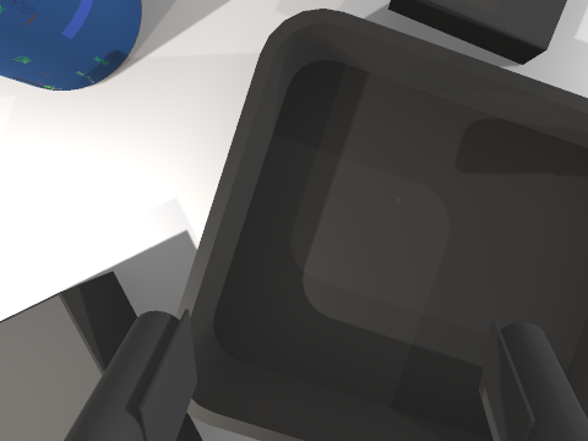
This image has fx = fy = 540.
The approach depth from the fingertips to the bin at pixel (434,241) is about thirteen centimetres.
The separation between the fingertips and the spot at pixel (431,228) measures fourteen centimetres.
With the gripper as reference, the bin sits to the right.
